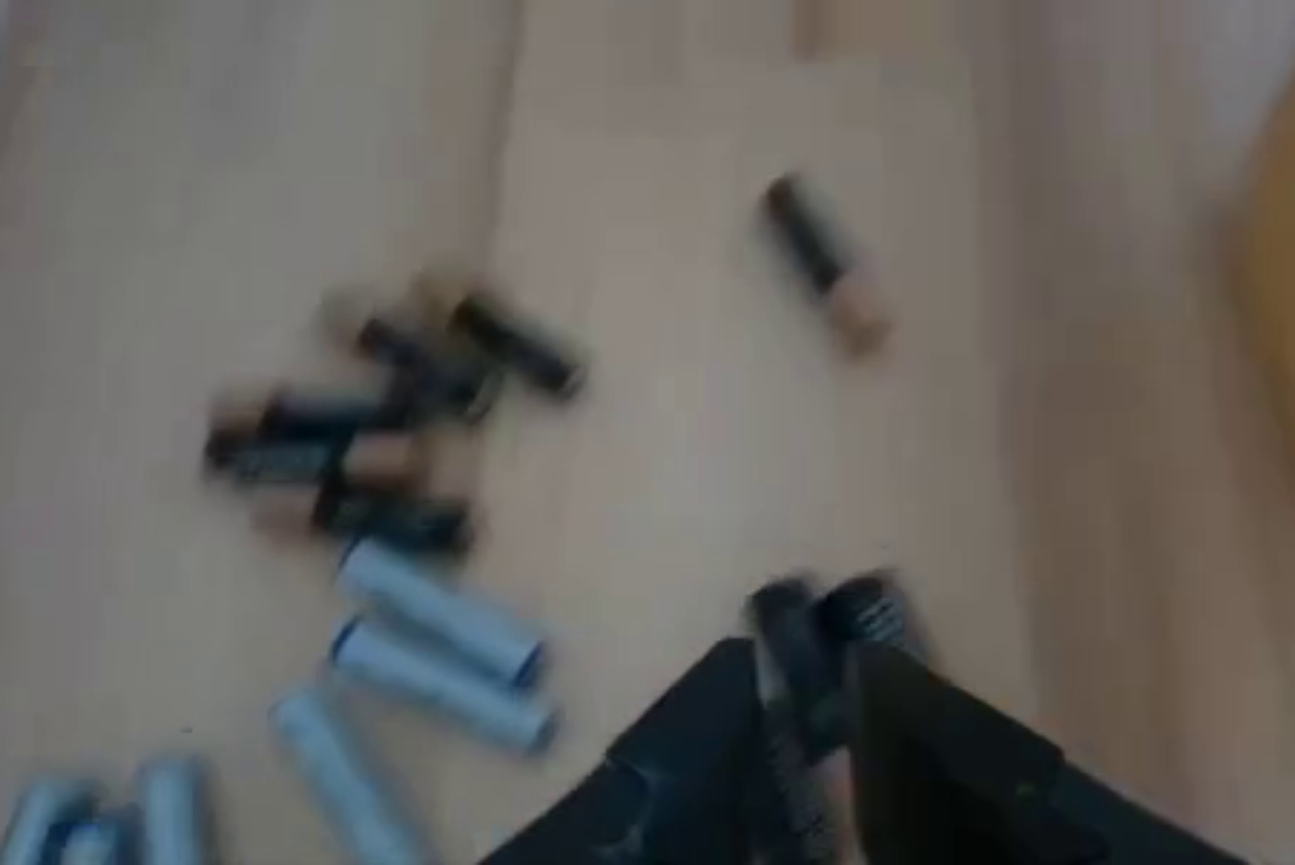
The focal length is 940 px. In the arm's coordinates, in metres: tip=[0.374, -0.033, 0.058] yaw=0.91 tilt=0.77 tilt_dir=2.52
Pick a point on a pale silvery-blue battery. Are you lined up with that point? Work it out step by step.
Pale silvery-blue battery: at (348, 785)
Spot straight below the gripper: (777, 761)
Error right in the image ≈ -0.077 m
Error up in the image ≈ -0.004 m
Image right, in the arm's axes = (cos(yaw), sin(yaw)) = (cos(0.91), sin(0.91)) = (0.614, 0.790)
Image up, in the arm's axes = (-sin(yaw), cos(yaw)) = (-0.790, 0.614)
Move = error right × image right + error up × image up = -0.077 × (0.614, 0.790) + (-0.004) × (-0.790, 0.614) = (-0.044, -0.063) m
New position = tip + move = (0.374, -0.033) + (-0.044, -0.063) = (0.330, -0.096) m
Distance to move = √((-0.044)² + (-0.063)²) = 0.077 m
Lined up (within 0.02 m)? 0.077 ≥ 0.02, so no
